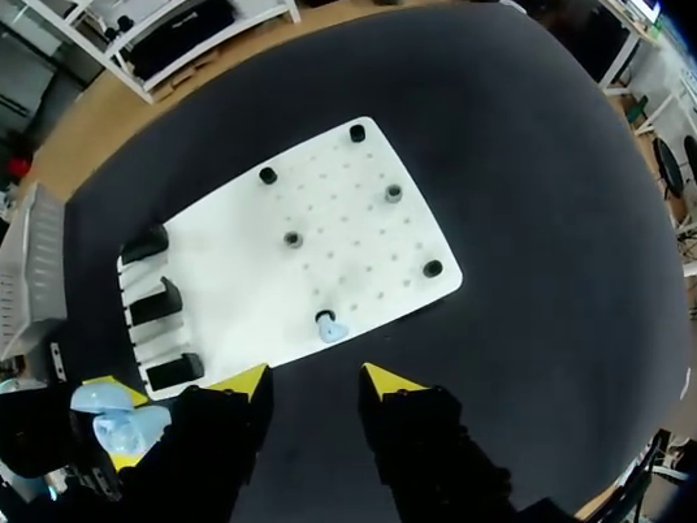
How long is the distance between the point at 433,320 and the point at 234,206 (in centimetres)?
18.1

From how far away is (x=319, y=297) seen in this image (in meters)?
0.19

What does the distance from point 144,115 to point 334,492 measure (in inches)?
84.18

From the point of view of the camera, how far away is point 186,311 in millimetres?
203

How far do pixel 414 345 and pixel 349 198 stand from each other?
117 millimetres

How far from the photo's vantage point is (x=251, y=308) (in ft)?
0.65

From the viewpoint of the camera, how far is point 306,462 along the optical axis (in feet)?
0.58

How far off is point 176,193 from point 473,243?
0.28m

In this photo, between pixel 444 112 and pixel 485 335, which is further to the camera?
pixel 444 112

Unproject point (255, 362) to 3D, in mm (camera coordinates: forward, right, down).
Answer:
(190, -69, 76)

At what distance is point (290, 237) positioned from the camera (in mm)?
193

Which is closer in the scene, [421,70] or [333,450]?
[333,450]

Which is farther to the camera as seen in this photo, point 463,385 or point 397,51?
point 397,51

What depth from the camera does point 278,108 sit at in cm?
23.5

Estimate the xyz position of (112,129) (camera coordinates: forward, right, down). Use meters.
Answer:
(1.345, -1.784, -1.054)

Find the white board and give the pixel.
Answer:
(358, 225)

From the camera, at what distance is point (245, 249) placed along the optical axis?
0.676ft

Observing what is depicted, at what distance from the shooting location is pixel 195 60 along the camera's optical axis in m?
1.25
